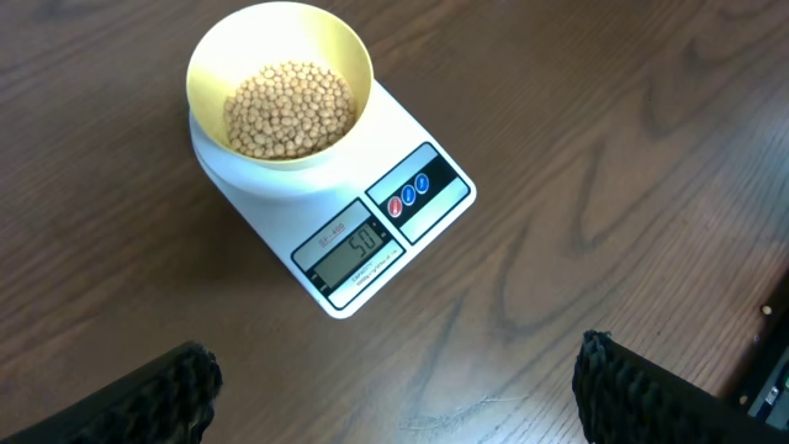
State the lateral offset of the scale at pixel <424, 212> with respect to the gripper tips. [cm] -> 2 centimeters to the right.
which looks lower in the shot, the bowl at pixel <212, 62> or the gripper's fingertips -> The gripper's fingertips.
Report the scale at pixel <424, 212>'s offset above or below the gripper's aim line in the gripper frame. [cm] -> 6 centimeters down.
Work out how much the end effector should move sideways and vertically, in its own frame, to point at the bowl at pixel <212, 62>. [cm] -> 12 centimeters to the left, then 5 centimeters up.
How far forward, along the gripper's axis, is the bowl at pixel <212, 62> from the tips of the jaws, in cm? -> 22 centimeters.
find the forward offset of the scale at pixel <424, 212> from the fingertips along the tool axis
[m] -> 0.21 meters.
